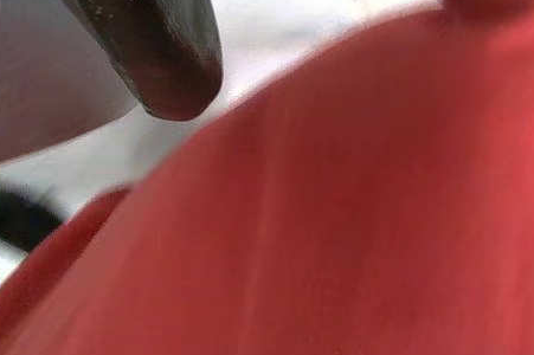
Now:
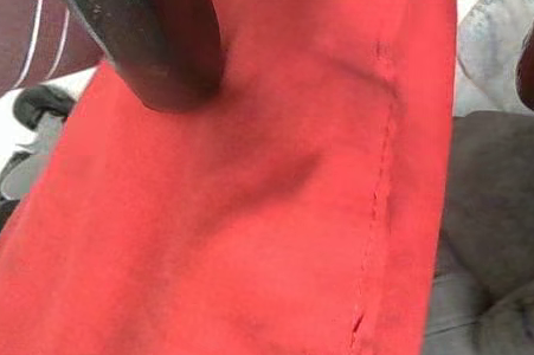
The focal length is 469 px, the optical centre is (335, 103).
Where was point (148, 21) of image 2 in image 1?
on the gripper
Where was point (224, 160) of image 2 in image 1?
moved
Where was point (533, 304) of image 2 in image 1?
out of view
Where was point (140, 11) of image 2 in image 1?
on the gripper
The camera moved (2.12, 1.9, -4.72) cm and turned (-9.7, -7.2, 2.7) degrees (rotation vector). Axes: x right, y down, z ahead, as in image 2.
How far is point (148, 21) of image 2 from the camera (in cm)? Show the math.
In image 1: it moves with the camera, so can't triangulate
Depth ~ 6.4 cm
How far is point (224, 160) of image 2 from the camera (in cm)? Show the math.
In image 1: it moved, so can't triangulate
Depth ~ 8.2 cm
